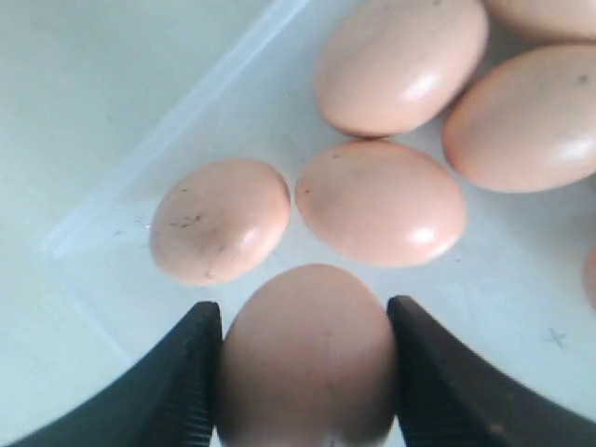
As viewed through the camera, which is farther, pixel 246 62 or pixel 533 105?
pixel 246 62

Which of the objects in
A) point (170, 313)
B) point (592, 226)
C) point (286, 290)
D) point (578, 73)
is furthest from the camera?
point (170, 313)

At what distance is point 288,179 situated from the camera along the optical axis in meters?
0.190

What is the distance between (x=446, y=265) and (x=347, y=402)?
0.361 feet

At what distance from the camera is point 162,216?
164 millimetres

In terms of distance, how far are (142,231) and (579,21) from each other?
17.7 centimetres

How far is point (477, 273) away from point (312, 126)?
88 mm

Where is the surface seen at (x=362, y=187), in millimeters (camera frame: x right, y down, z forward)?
(21, -6, 146)

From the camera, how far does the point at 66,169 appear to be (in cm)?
20.7

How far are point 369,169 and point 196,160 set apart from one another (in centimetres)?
8.3

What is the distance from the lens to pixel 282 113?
185 millimetres

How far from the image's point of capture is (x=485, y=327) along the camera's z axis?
18.8 cm

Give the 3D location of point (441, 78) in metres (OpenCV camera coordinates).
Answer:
(0.041, -0.036, 0.131)

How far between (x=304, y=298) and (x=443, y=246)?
0.209ft

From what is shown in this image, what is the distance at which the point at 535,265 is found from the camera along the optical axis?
18.0 centimetres

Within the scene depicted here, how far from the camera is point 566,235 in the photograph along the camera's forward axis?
0.578 feet

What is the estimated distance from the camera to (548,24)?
0.125m

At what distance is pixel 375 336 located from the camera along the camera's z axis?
0.098 meters

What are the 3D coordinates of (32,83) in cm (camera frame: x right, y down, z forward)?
(-11.5, -5.4, 20.2)

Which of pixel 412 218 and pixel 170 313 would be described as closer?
pixel 412 218

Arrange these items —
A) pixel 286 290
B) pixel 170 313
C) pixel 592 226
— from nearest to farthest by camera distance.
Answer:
pixel 286 290 → pixel 592 226 → pixel 170 313

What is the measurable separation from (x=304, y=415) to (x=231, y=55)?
0.142 m

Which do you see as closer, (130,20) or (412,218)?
(412,218)
